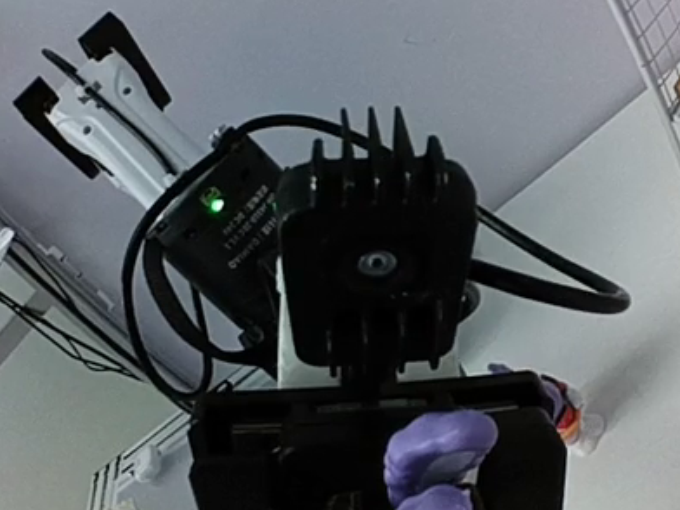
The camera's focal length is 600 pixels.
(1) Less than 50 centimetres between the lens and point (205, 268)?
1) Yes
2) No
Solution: 1
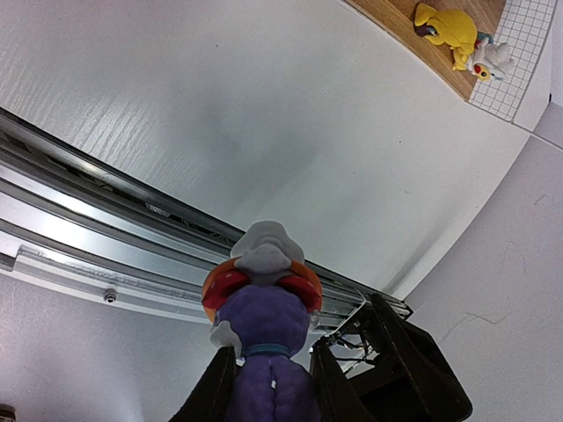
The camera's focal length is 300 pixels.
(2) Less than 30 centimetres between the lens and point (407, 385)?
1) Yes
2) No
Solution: 1
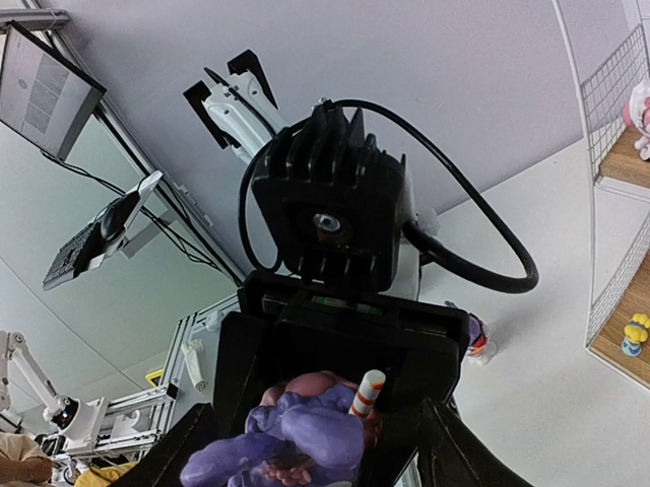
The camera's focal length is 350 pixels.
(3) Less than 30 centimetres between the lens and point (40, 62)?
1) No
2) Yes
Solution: 1
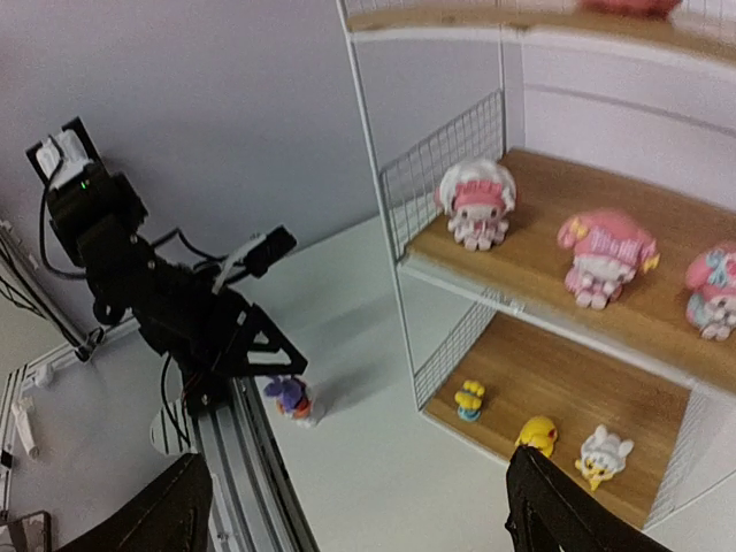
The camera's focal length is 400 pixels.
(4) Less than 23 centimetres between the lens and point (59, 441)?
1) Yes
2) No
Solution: 2
